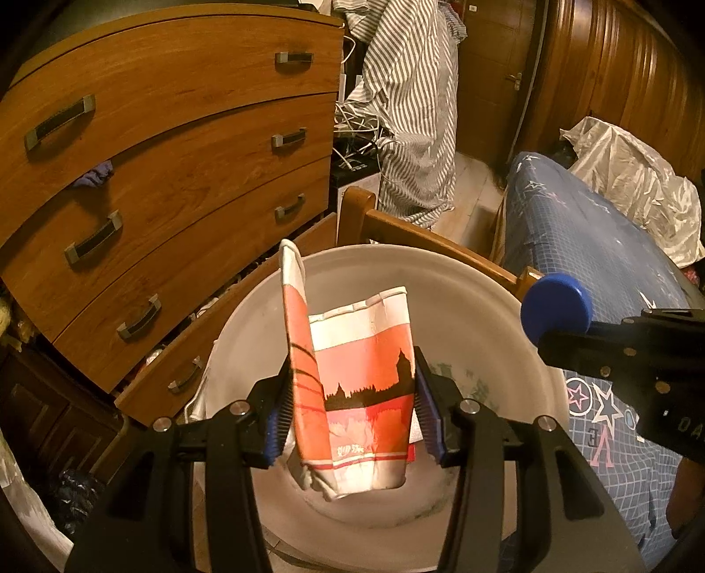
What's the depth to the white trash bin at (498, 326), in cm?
20.1 centimeters
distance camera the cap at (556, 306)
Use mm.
94 millimeters
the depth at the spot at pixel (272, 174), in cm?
49.1 centimeters
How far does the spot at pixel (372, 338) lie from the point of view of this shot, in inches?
4.1 inches
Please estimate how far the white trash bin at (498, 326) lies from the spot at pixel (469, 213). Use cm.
128.2 centimeters
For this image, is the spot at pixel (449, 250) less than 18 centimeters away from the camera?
no
